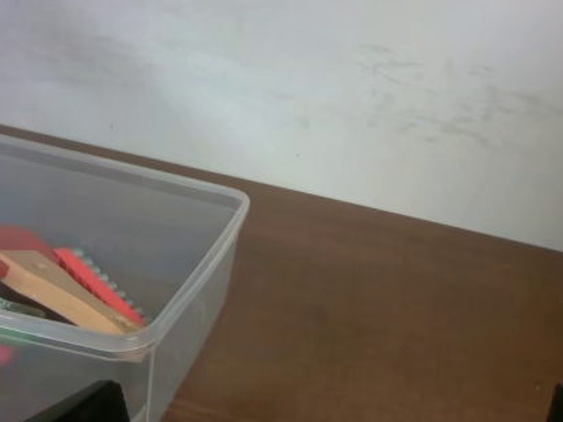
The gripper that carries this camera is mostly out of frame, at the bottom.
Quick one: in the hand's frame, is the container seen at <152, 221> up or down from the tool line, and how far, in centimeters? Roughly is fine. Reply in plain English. The TCP, moving up or down in the tool frame to center on the container seen at <152, 221>, needs to go 6 cm down.
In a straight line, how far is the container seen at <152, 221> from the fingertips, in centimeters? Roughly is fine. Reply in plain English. The gap between the jaw tips and the container seen at <152, 221> is about 31 cm.
